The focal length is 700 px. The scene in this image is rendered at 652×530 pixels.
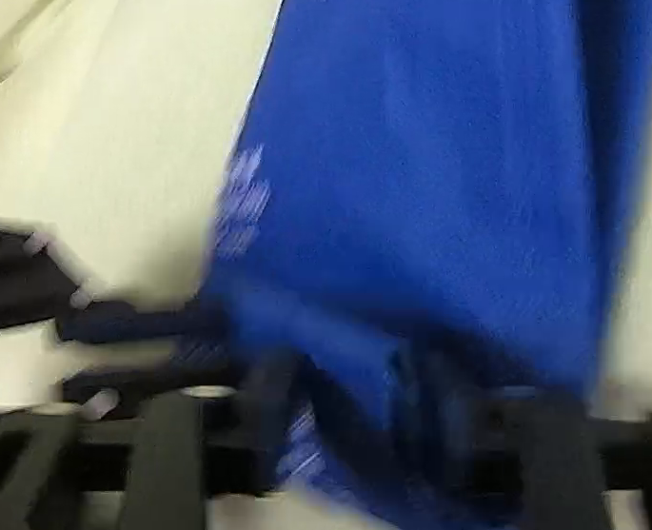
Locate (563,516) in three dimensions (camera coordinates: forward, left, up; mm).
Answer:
(68, -24, -26)

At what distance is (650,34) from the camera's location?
0.576ft

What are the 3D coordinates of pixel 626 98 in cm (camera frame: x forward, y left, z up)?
(17.8, -8.1, 4.4)

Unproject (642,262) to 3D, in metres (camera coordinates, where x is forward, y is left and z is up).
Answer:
(0.168, -0.080, 0.000)

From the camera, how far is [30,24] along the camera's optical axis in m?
0.97

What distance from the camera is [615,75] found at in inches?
7.16

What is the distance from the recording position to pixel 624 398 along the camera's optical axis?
164 millimetres

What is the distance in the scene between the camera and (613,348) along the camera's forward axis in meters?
0.17

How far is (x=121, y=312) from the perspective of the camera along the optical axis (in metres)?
0.29

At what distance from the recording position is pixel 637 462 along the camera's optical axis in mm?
85

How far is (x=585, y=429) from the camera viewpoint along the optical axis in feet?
0.28

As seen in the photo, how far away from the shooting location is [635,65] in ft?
0.58
